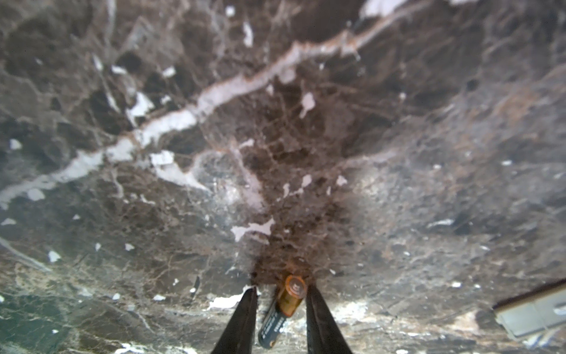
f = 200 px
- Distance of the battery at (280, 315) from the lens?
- 9.1 centimeters
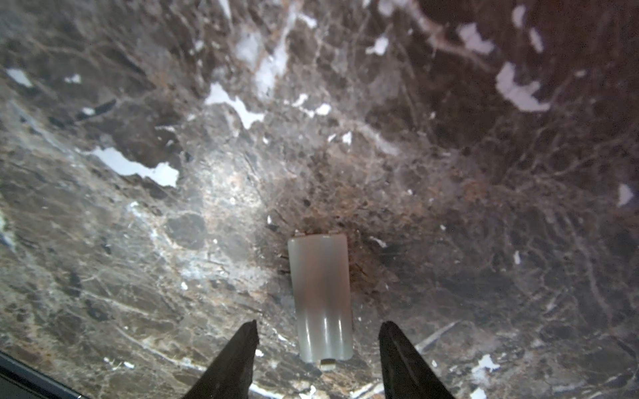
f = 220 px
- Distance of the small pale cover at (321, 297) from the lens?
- 9.9 centimeters
